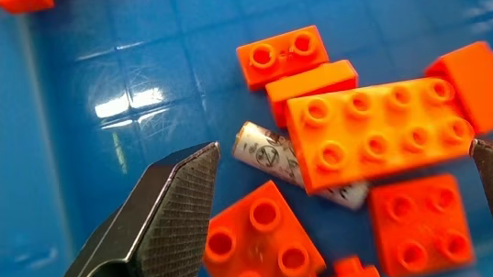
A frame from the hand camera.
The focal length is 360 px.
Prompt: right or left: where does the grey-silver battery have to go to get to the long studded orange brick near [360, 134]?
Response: right

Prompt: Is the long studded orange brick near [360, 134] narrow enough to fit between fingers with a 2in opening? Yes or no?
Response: Yes

